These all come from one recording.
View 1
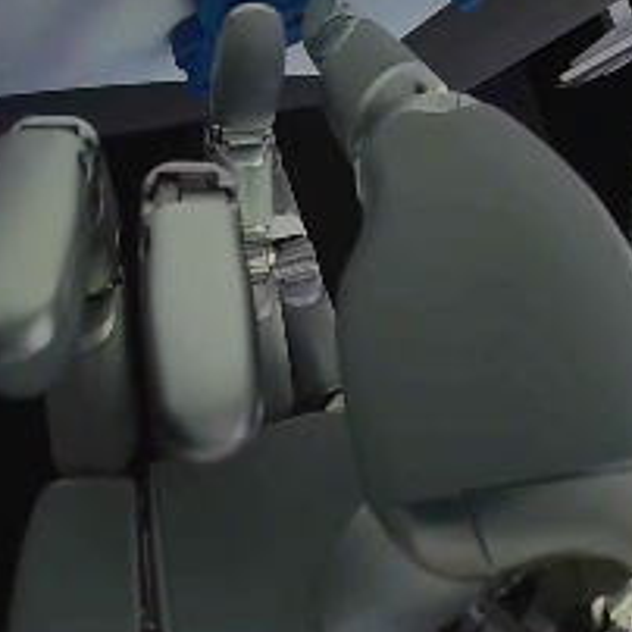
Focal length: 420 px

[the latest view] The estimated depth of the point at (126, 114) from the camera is 203 mm.
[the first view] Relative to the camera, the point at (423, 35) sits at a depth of 268 mm.
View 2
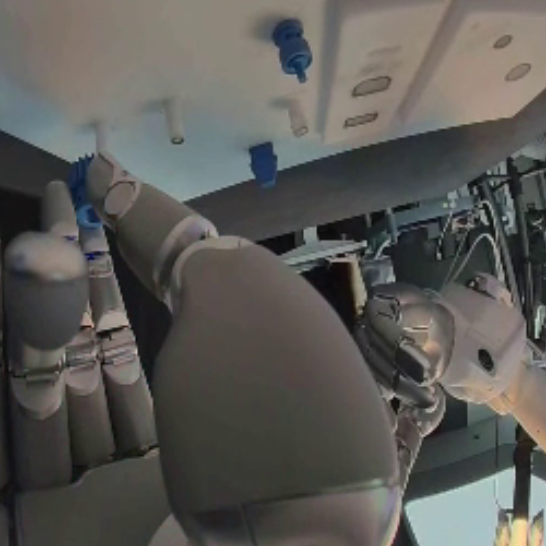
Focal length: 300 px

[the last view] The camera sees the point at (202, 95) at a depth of 143 mm.
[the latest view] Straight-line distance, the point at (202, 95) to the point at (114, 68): 51 mm.
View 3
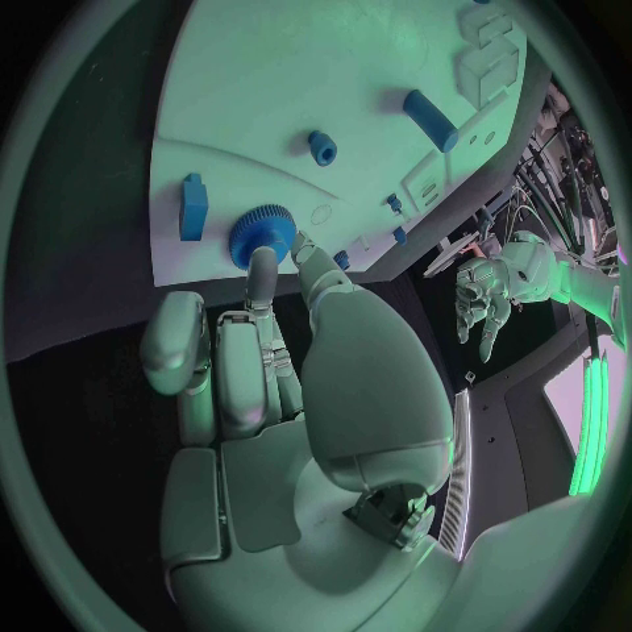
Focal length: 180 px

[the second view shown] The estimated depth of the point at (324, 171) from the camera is 320 mm.
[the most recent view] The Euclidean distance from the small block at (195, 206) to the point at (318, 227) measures 132 mm.
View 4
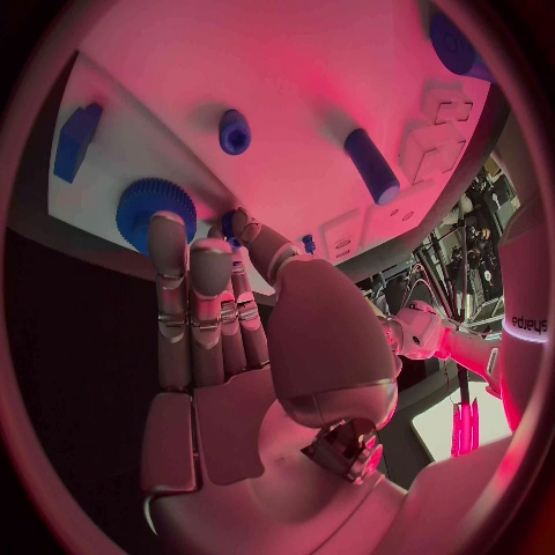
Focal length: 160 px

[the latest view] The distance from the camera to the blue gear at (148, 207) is 74 mm.
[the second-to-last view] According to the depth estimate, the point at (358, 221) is 207 mm from the camera.
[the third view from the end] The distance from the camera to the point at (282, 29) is 113 mm.
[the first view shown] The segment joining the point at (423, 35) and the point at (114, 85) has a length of 216 mm.
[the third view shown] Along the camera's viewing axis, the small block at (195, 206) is 68 mm out.
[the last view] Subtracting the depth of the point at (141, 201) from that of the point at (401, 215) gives 112 mm.
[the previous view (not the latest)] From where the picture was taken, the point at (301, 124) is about 71 mm away.
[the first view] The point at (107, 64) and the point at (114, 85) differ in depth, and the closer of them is the point at (107, 64).
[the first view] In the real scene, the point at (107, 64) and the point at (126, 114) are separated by 63 mm, point to point.
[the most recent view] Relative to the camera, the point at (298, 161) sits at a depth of 84 mm.
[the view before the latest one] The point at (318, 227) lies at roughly 179 mm from the camera.
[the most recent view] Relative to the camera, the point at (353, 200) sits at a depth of 147 mm.
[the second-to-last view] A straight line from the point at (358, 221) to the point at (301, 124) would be 152 mm long.
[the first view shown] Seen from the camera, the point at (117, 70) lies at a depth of 150 mm.
